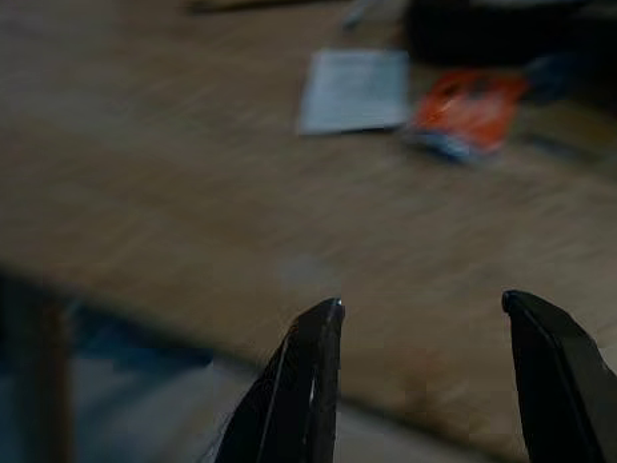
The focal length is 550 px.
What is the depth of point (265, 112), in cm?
30.7
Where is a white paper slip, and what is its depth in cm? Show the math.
Location: (355, 91)
Edges: (304, 92), (407, 92)
Apparent size = 407 − 304 = 103 px
Physical size ≈ 6.0 cm
Depth = focal length × physical size ÷ apparent size = 550 × 6.0 ÷ 103 = 32.0 cm
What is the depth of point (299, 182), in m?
0.251
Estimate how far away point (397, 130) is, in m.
0.293
